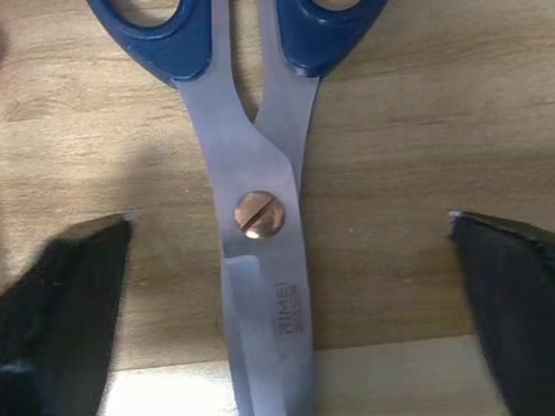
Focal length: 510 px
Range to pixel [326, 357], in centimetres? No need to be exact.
11 cm
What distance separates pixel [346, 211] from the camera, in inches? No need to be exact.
4 in
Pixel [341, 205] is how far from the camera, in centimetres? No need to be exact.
11 cm
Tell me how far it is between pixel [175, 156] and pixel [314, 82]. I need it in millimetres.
35 mm
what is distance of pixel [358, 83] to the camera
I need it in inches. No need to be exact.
4 in
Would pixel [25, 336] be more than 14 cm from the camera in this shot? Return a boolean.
False
